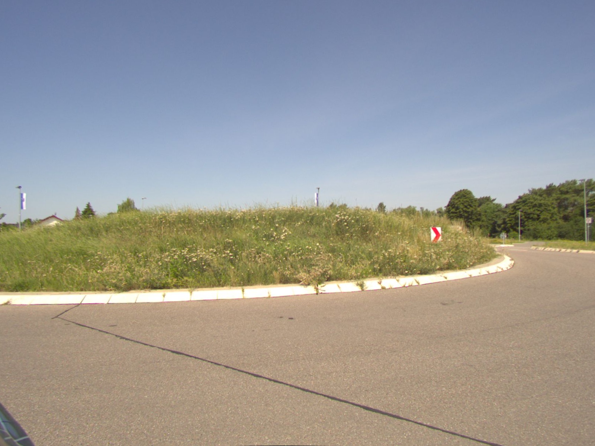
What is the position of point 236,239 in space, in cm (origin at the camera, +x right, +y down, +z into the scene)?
(-160, 41, 969)

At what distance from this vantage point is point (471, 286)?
8286mm

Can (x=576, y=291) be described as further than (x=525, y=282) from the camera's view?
No

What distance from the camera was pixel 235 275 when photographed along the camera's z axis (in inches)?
317

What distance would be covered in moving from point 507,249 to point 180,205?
39.0 ft

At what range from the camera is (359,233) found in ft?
38.4

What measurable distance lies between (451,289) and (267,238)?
15.9ft

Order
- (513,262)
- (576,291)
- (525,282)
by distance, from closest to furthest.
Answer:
(576,291), (525,282), (513,262)

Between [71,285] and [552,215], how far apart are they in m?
95.0

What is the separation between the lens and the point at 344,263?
30.0 feet

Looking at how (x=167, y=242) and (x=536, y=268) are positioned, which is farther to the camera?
(x=536, y=268)

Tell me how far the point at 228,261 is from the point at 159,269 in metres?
1.78

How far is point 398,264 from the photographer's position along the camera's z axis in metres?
9.34

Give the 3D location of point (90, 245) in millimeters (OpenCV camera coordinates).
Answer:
(-5528, 573, 9758)

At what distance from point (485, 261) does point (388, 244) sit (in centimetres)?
393

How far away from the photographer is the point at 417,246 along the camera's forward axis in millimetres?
9998

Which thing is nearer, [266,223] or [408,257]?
[408,257]

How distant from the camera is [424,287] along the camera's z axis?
8293 millimetres

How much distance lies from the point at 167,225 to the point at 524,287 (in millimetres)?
11219

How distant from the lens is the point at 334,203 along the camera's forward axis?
1431 cm

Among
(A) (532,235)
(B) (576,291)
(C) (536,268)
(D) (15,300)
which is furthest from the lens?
(A) (532,235)

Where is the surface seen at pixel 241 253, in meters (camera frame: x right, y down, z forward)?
(-1.41, 0.75, 9.21)

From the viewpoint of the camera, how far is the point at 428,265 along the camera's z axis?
9043 millimetres
